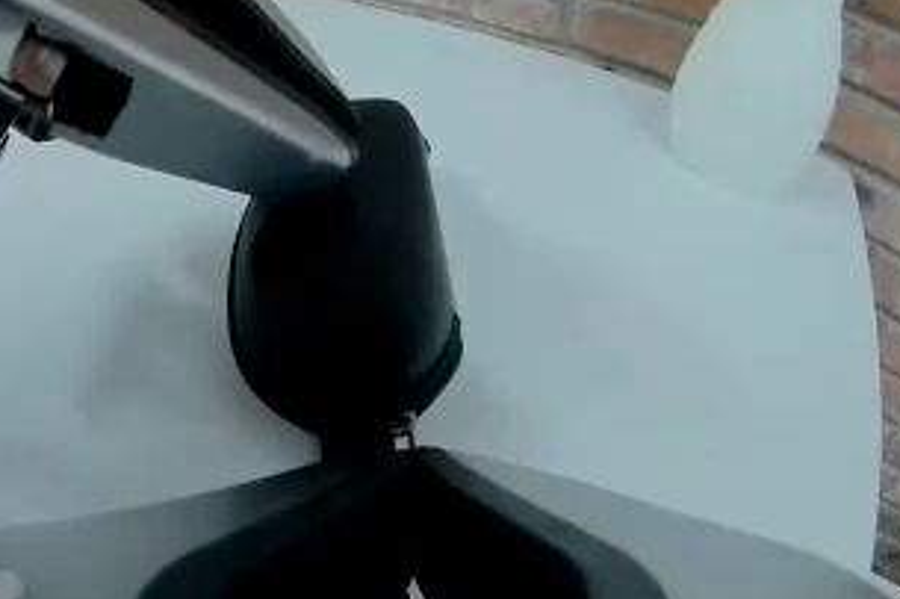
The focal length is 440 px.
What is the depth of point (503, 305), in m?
0.18
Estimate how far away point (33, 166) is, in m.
0.24
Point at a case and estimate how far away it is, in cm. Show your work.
Location: (346, 275)
Edges: (228, 300), (443, 259)
Size in the image = sqrt((443 - 228)^2 + (300 - 259)^2) = 219 px
True size: about 6.9 cm
Depth = focal length * true size / size in the image = 440 * 6.9 / 219 = 13.9 cm
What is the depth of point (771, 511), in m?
0.11
